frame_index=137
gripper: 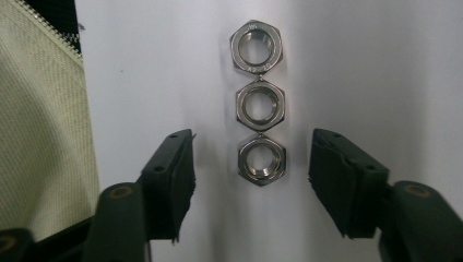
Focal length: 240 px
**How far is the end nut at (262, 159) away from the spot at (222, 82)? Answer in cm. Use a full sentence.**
The segment joining the end nut at (262, 159) and the spot at (222, 82) has a length of 4.1 centimetres.

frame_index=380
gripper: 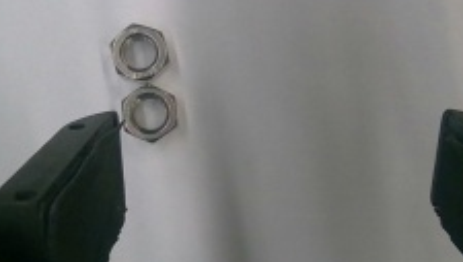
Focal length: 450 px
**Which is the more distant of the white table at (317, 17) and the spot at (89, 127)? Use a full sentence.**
In terms of distance to the camera, between the white table at (317, 17) and the spot at (89, 127) the larger belongs to the white table at (317, 17).

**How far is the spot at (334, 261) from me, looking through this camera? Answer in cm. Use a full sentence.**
In this image, the depth of the spot at (334, 261) is roughly 19.3 centimetres.

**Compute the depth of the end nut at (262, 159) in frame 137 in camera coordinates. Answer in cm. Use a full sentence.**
Along the camera's viewing axis, the end nut at (262, 159) in frame 137 is 11.3 centimetres out.

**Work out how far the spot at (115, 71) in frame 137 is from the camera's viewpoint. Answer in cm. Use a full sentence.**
The z-distance from the camera to the spot at (115, 71) in frame 137 is 11.3 centimetres.

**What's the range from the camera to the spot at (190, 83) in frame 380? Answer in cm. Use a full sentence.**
Seen from the camera, the spot at (190, 83) in frame 380 lies at a depth of 18.6 centimetres.

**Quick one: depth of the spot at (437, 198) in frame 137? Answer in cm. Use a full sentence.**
The spot at (437, 198) in frame 137 has a depth from the camera of 6.0 centimetres.

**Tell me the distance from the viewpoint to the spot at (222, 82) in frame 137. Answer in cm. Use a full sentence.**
The spot at (222, 82) in frame 137 lies at roughly 11.1 centimetres from the camera.

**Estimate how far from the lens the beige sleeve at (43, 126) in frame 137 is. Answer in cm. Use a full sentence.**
The range from the camera to the beige sleeve at (43, 126) in frame 137 is 15.0 centimetres.

